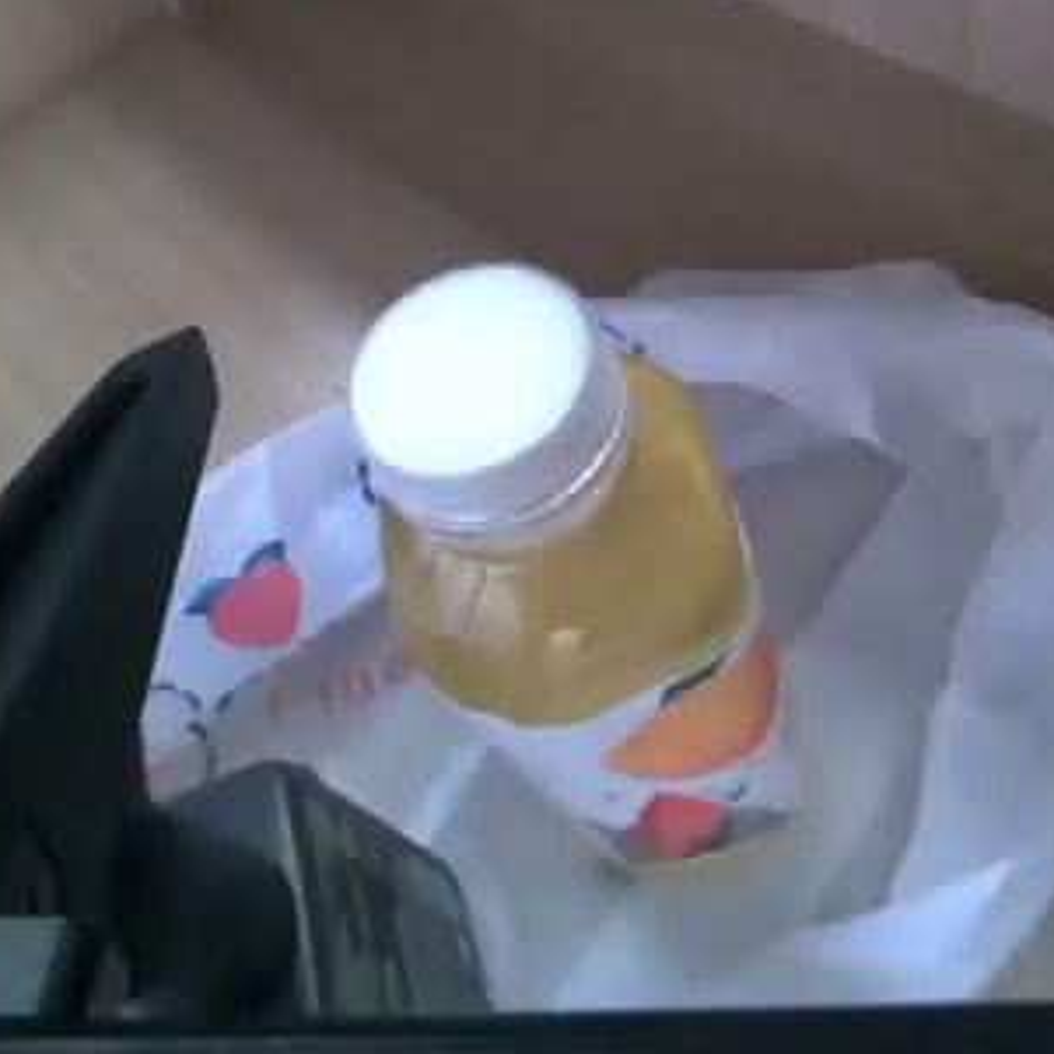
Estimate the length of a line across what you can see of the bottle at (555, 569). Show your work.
Actual size ≈ 5.8 cm
Opposite edges: (396, 617), (736, 516)
Size in the image = sqrt((736 - 396)^2 + (617 - 516)^2) = 355 px
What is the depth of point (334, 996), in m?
0.197
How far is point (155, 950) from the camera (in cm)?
16.6
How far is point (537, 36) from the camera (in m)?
0.485
